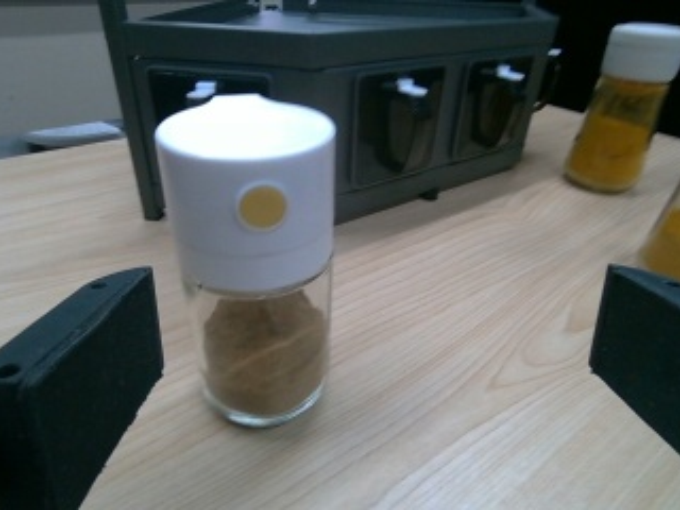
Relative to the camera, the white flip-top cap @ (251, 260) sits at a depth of 0.160 m.
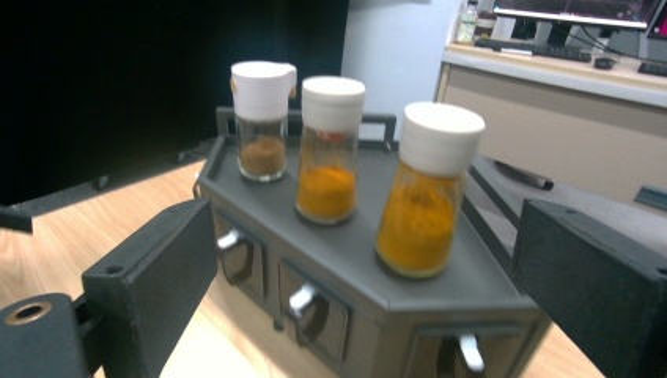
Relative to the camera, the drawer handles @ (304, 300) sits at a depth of 0.285 m.
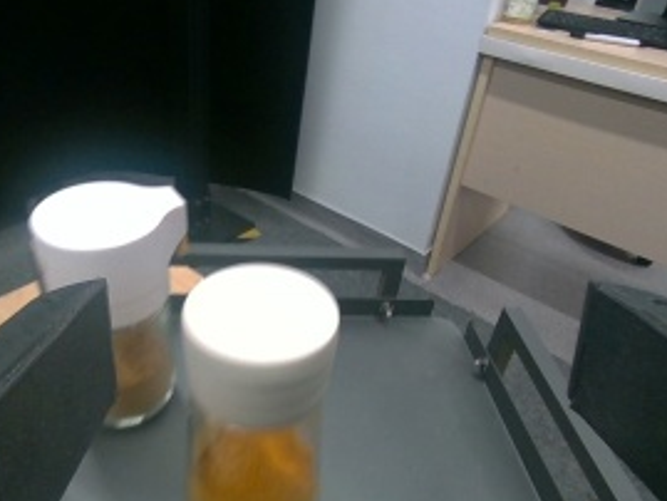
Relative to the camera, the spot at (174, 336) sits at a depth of 0.355 m.
